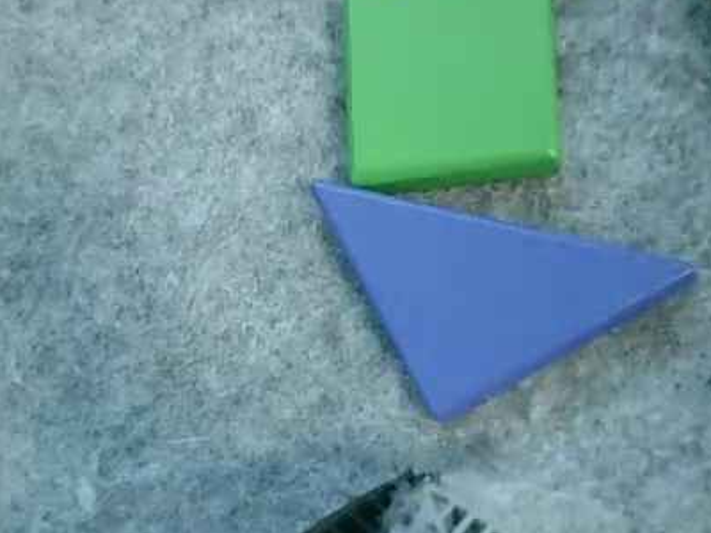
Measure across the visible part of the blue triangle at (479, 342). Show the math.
True size ≈ 3.1 cm
Opposite edges: (464, 412), (506, 223)
Size in the image = √((506 − 464)² + (412 − 223)²) = 194 px
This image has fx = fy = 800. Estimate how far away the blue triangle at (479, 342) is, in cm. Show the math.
Depth = focal length × true size ÷ size in the image = 800 × 3.1 ÷ 194 = 12.8 cm
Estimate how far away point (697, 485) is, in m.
0.126
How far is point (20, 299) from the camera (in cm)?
15.2
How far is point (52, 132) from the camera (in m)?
0.154
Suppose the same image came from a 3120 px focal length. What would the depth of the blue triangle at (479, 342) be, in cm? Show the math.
Depth = focal length × true size ÷ size in the image = 3120 × 3.1 ÷ 194 = 49.9 cm
